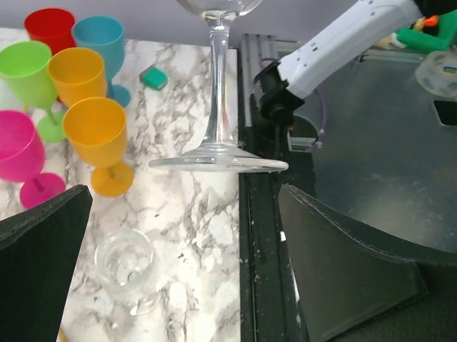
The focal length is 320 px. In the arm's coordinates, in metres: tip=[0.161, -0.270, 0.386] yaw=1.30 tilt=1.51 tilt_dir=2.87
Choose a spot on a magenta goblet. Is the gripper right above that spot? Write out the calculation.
Magenta goblet: pixel (5, 145)
Going straight down, the gripper lands at: (181, 322)
Gap right in the picture ≈ -0.262 m
Gap up in the picture ≈ 0.206 m
Picture right, in the arm's axes = (cos(yaw), sin(yaw)) = (cos(1.30), sin(1.30)) = (0.267, 0.964)
Picture up, in the arm's axes = (-sin(yaw), cos(yaw)) = (-0.964, 0.267)
Move = gap right * picture right + gap up * picture up = -0.262 * (0.267, 0.964) + 0.206 * (-0.964, 0.267) = (-0.269, -0.198) m
Target = tip + move = (0.161, -0.270) + (-0.269, -0.198) = (-0.108, -0.468) m
Distance to move = sqrt((-0.269)^2 + (-0.198)^2) = 0.334 m
Lined up (within 0.02 m)? 0.334 >= 0.02, so no
